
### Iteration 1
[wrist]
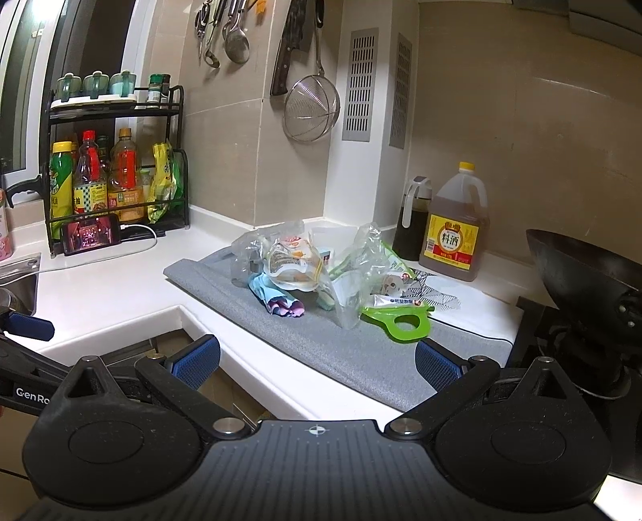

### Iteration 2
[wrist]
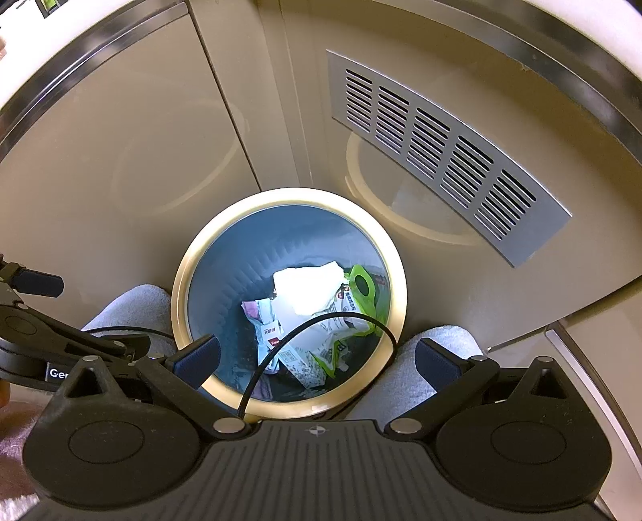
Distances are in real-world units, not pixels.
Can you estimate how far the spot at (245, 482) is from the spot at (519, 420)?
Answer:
Around 0.061 metres.
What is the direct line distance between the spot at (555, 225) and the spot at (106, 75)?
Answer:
Around 0.366 metres.
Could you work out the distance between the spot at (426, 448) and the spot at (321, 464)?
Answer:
Around 0.022 metres.
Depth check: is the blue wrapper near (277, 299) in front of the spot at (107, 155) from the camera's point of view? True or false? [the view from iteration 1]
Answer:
True.
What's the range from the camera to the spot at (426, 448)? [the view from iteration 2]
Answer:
Around 0.052 metres.
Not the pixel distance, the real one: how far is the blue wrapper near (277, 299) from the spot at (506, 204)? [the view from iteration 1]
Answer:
Around 0.574 metres.
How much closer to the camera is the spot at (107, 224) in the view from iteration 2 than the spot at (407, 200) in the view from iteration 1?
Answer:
0.359 metres.
